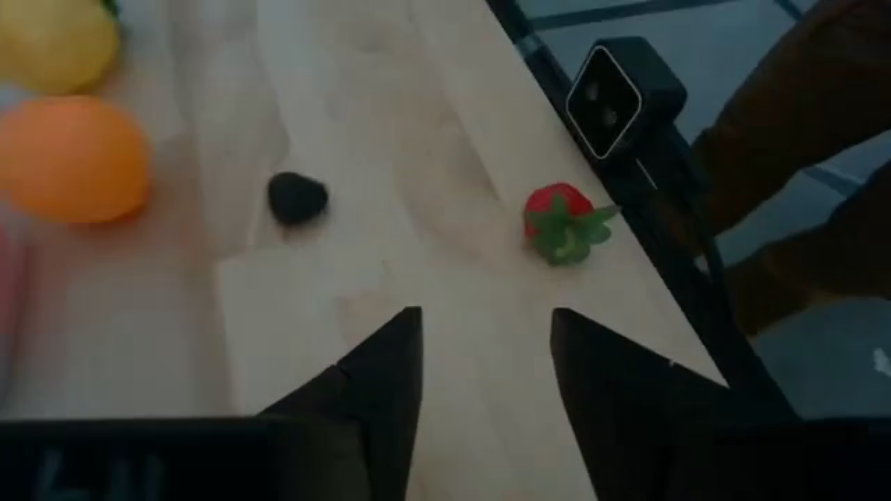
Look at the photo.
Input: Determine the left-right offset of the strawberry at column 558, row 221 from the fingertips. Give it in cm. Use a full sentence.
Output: Compared with the fingertips, the strawberry at column 558, row 221 sits off to the side by 3.8 centimetres right.
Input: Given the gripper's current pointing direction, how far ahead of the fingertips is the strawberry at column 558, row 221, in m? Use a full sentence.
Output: Ignoring sideways offset, the strawberry at column 558, row 221 is ahead of the fingertips along the gripper's axis by 0.093 metres.
